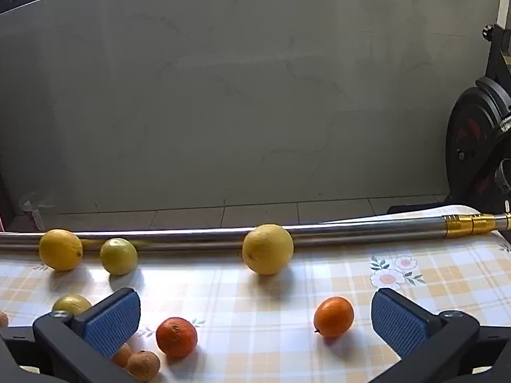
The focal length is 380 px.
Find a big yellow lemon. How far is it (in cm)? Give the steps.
Pixel: (267, 249)
Edges: (249, 268), (286, 230)
Size in the image = √((286 − 249)² + (268 − 230)²) = 53 px
True size ≈ 5.8 cm
Distance from the camera = focal length × true size / size in the image = 380 × 5.8 / 53 = 41.6 cm
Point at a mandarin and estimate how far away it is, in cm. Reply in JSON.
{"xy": [176, 336], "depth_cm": 32.2}
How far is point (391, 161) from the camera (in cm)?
145.7
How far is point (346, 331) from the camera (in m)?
0.34
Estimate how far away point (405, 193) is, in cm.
151.7
